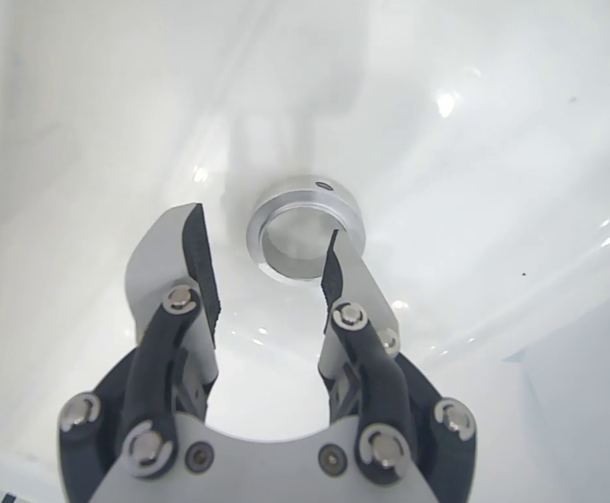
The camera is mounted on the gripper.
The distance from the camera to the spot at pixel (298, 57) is 10.5 centimeters.
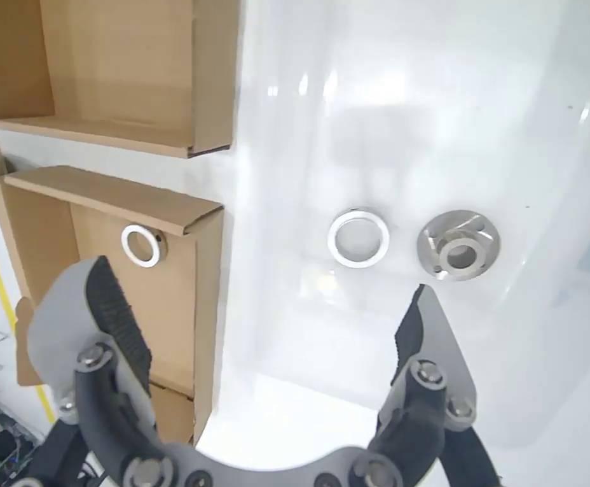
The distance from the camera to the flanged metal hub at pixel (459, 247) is 23.0 centimeters.
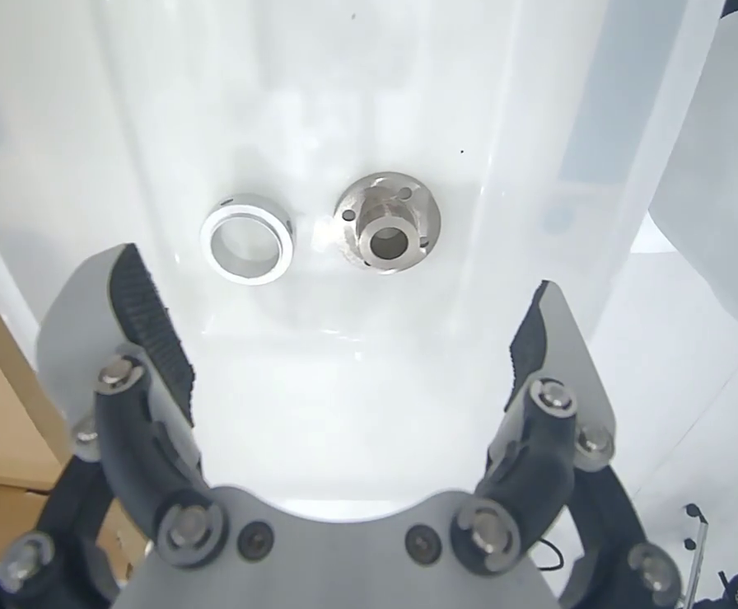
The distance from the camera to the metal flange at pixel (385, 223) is 18.3 centimeters.
